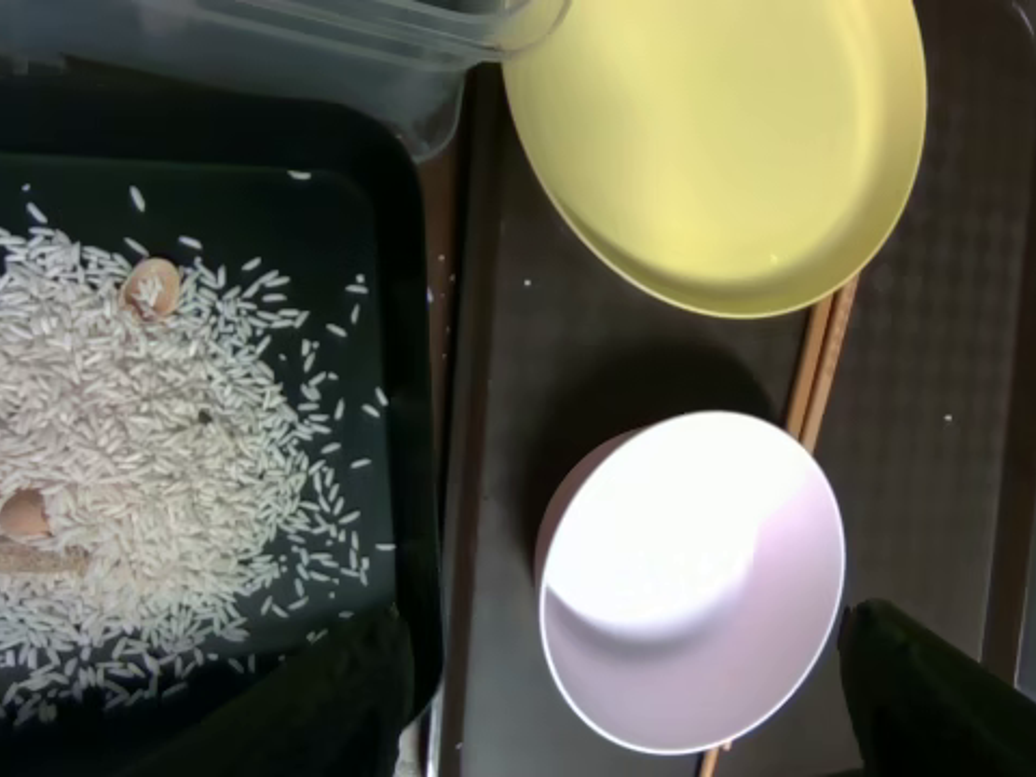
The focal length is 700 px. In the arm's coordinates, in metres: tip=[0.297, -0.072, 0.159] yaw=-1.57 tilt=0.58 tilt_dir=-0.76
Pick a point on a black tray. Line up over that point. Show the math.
Black tray: at (85, 139)
Going straight down, the gripper lands at: (431, 471)
Offset right in the image ≈ -0.093 m
Offset up in the image ≈ 0.097 m
Image right, in the arm's axes = (cos(yaw), sin(yaw)) = (cos(-1.57), sin(-1.57)) = (0.001, -1.000)
Image up, in the arm's axes = (-sin(yaw), cos(yaw)) = (1.000, 0.001)
Move = offset right × image right + offset up × image up = -0.093 × (0.001, -1.000) + 0.097 × (1.000, 0.001) = (0.097, 0.093) m
Target = tip + move = (0.297, -0.072) + (0.097, 0.093) = (0.394, 0.021) m
Distance to move = √(0.097² + 0.093²) = 0.134 m
Lined up before moving (within 0.02 m)? 0.134 ≥ 0.02, so no
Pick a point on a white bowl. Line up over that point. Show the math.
White bowl: at (689, 536)
Going straight down, the gripper lands at: (431, 471)
Offset right in the image ≈ 0.104 m
Offset up in the image ≈ -0.034 m
Image right, in the arm's axes = (cos(yaw), sin(yaw)) = (cos(-1.57), sin(-1.57)) = (0.001, -1.000)
Image up, in the arm's axes = (-sin(yaw), cos(yaw)) = (1.000, 0.001)
Move = offset right × image right + offset up × image up = 0.104 × (0.001, -1.000) + (-0.034) × (1.000, 0.001) = (-0.034, -0.104) m
Target = tip + move = (0.297, -0.072) + (-0.034, -0.104) = (0.263, -0.176) m
Distance to move = √((-0.034)² + (-0.104)²) = 0.109 m
Lined up before moving (within 0.02 m)? 0.109 ≥ 0.02, so no
